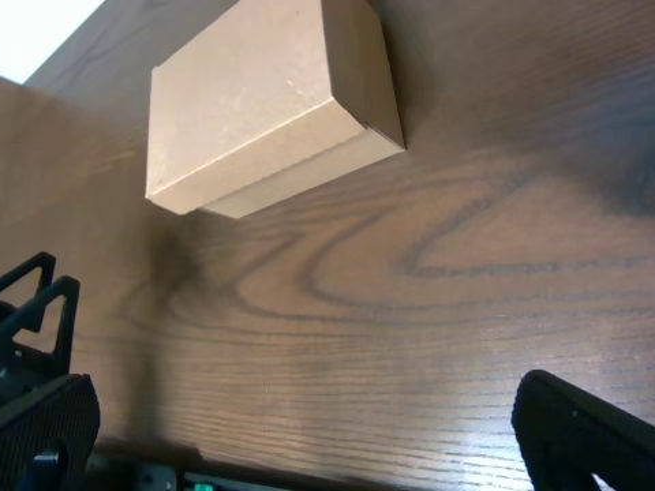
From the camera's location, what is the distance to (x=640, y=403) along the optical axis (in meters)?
0.245

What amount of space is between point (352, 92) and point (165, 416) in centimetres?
39.2

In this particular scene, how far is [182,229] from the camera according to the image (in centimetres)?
50.7

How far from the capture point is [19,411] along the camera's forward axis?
7.1 centimetres

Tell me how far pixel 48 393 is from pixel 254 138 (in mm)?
245

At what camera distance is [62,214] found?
710 mm

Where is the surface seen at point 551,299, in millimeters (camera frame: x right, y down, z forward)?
(137, 33, 278)

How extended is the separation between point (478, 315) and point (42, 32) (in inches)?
38.19

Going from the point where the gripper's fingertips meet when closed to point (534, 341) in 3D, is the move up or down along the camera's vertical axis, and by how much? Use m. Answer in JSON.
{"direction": "down", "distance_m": 0.025}

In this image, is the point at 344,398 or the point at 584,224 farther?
the point at 344,398

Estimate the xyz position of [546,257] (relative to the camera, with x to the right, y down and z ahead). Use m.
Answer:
(0.136, 0.007, 0.283)

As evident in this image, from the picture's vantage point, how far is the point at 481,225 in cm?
31.0

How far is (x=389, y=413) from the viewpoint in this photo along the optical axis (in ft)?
1.071

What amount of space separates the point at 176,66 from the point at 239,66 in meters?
0.090

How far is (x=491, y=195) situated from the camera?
309 millimetres

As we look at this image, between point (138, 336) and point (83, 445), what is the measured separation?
0.478 meters

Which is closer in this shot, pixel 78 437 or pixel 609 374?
pixel 78 437

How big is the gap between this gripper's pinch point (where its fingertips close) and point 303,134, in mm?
231

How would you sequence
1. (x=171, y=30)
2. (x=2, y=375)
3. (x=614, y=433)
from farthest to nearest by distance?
(x=171, y=30) → (x=2, y=375) → (x=614, y=433)

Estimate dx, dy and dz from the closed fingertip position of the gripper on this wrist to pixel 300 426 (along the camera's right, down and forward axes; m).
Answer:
(-0.017, 0.117, 0.275)

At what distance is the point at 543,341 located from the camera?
27.7cm

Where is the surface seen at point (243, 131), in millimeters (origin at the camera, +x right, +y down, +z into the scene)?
(-59, -80, 308)

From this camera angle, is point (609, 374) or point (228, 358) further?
point (228, 358)

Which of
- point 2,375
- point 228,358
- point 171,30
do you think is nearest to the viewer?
point 2,375

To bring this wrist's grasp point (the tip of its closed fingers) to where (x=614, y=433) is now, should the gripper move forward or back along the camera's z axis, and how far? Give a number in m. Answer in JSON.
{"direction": "back", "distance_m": 0.024}

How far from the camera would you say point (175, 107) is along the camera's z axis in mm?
369

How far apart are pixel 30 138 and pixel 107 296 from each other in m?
0.495
